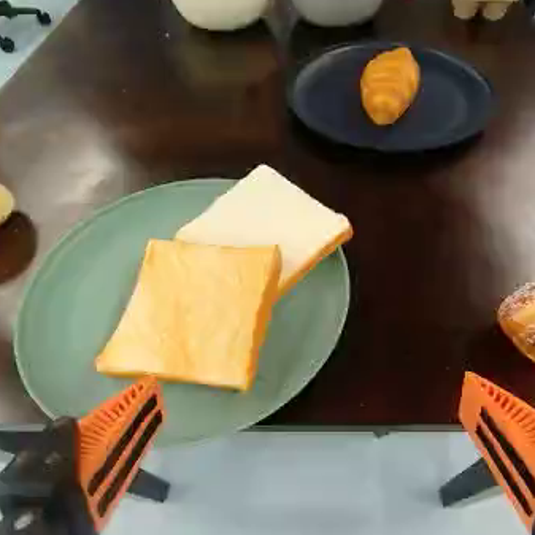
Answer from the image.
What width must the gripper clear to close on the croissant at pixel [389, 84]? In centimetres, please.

Roughly 7 cm

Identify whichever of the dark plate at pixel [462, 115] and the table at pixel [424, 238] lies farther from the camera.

The dark plate

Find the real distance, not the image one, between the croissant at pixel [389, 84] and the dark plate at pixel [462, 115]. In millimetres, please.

Roughly 98 mm

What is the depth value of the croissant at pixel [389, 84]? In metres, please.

Roughly 0.42 m

